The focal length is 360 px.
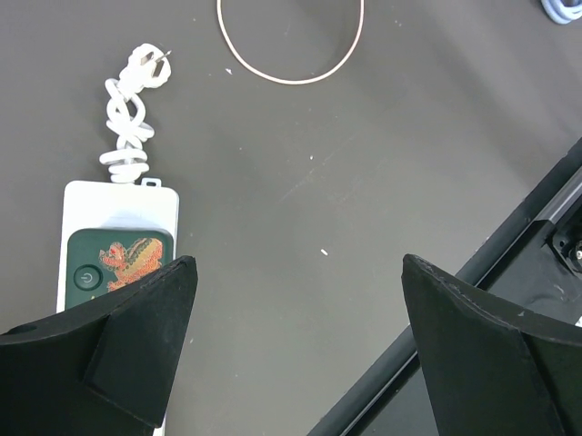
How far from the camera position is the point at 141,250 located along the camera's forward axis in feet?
0.699

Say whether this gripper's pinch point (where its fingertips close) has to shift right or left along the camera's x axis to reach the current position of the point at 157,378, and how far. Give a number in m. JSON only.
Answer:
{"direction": "left", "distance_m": 0.044}

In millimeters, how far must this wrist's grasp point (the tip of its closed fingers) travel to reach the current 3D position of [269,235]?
176

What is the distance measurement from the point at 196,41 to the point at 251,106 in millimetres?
72

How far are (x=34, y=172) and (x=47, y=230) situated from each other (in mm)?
47

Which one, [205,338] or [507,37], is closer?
[205,338]

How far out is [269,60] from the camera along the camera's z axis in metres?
0.324

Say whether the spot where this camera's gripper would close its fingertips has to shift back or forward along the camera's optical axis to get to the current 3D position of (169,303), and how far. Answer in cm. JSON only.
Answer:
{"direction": "back", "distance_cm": 2.9}

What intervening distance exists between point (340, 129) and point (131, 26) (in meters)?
0.201

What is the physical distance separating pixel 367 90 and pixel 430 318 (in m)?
0.285

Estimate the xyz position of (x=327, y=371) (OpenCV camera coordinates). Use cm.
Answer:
(3.1, 14.7, 33.8)

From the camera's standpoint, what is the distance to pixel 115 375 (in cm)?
8.6

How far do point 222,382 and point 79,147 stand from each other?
232mm

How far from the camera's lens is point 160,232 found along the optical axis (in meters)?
0.220

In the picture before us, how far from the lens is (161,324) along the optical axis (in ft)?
0.371

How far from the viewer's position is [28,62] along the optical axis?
0.901ft

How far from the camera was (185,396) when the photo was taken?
0.304 m

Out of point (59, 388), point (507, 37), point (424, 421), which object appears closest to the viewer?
point (59, 388)

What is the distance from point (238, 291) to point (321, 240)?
89mm

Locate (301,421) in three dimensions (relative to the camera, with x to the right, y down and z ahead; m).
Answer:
(0.005, 0.191, 0.332)

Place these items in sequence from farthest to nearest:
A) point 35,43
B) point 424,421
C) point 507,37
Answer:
1. point 507,37
2. point 424,421
3. point 35,43

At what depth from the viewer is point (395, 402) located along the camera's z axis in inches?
13.90

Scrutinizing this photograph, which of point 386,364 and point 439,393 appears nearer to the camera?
point 439,393

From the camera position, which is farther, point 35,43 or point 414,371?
point 414,371

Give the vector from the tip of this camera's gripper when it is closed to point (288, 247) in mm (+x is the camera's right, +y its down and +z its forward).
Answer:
(-7, 7, 179)

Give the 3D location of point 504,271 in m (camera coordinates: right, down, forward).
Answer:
(0.231, 0.058, 0.390)

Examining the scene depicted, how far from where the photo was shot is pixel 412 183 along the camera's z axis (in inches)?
14.26
